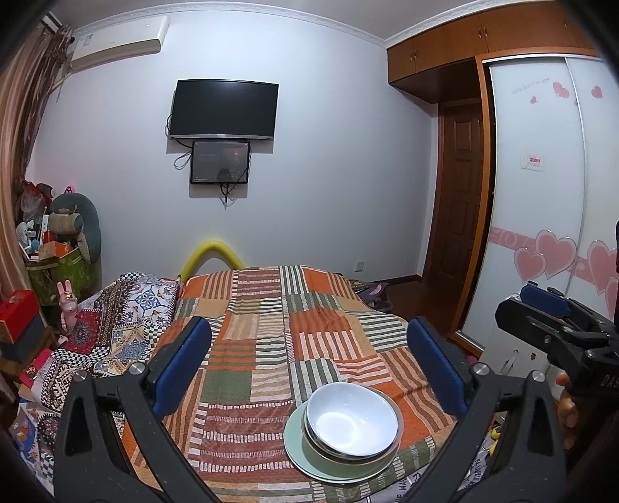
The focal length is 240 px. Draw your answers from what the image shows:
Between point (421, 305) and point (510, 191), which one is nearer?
point (510, 191)

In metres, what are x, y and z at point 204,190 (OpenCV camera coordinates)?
(-0.718, -0.410, 1.467)

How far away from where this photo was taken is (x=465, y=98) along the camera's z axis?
1578mm

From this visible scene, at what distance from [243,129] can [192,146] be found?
35.6cm

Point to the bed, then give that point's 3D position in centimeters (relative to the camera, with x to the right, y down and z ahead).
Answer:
(278, 320), at (-10.1, 22.3, 72.8)

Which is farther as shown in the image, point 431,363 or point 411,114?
point 411,114

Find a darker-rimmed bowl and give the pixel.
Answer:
[391,449]

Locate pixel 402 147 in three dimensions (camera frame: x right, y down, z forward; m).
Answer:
(0.877, -0.974, 1.992)

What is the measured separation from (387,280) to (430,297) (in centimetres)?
48.3

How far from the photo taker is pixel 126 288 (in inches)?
29.32

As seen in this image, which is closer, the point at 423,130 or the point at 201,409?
the point at 201,409

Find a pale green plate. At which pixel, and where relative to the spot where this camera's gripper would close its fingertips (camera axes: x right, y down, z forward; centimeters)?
(297, 444), offset (-1.9, 27.1, 15.1)

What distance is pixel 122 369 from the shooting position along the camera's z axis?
18.41 inches

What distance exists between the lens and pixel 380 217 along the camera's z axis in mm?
2096

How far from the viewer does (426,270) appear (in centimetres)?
236.0

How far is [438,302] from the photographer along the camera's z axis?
202.0cm

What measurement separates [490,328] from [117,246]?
8.396 ft

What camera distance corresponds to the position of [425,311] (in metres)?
1.882

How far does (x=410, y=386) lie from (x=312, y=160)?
1625 millimetres

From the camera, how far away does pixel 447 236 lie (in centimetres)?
207.1
